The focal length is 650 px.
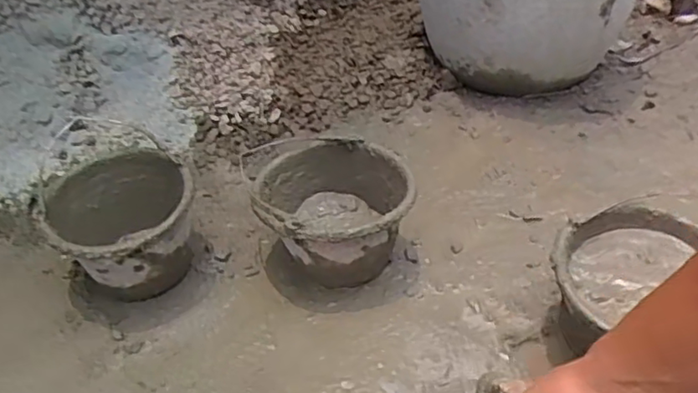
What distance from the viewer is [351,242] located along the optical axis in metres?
0.969

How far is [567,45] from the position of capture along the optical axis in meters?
1.502

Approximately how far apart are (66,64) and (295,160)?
617 millimetres

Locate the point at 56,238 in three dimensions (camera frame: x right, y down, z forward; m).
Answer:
(-0.430, 0.062, 0.953)

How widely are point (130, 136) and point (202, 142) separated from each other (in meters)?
0.148

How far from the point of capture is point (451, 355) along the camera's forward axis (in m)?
0.965

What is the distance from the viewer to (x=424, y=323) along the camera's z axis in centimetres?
101.9

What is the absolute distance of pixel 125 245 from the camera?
936mm

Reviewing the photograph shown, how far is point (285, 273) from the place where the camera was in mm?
1112

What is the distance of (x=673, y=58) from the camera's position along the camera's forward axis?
1704 millimetres

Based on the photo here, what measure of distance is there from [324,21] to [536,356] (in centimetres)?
101.9

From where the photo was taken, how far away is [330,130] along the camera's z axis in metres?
1.415

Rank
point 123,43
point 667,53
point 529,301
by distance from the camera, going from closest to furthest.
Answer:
point 529,301 → point 123,43 → point 667,53

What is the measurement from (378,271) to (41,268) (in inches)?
23.64

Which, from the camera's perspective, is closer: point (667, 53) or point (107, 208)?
point (107, 208)

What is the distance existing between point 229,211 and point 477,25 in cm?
66.0

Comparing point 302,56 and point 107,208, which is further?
point 302,56

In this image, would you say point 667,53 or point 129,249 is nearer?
point 129,249

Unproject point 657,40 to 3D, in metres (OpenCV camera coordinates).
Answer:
(0.837, -0.424, 1.761)

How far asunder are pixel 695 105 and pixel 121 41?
1316mm

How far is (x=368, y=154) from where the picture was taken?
3.540 ft

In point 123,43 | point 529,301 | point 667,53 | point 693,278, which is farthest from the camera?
point 667,53

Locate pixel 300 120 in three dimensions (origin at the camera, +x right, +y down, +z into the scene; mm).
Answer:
(-107, -165, 1416)
